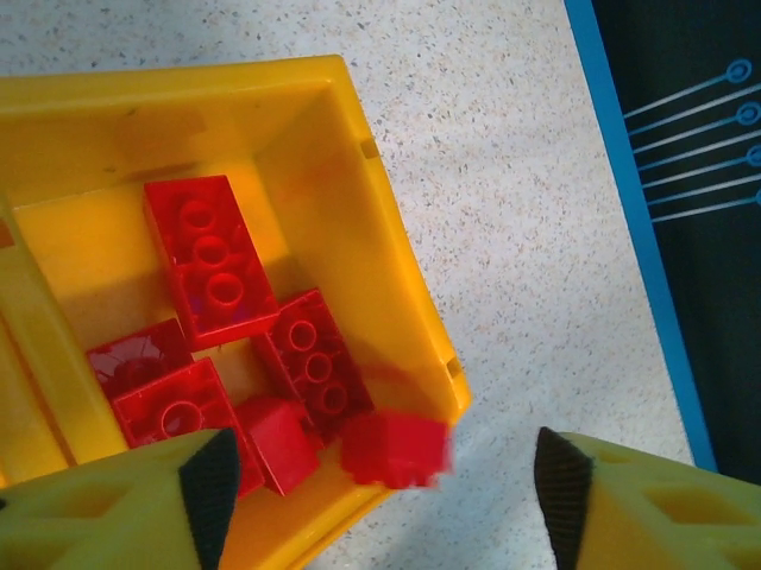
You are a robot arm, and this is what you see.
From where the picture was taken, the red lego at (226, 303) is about 17.0 centimetres away.
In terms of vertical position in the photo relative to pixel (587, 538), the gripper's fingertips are further up.
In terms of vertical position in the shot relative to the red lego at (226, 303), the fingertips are further down.
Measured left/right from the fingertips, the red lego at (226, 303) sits 5.9 centimetres to the left.
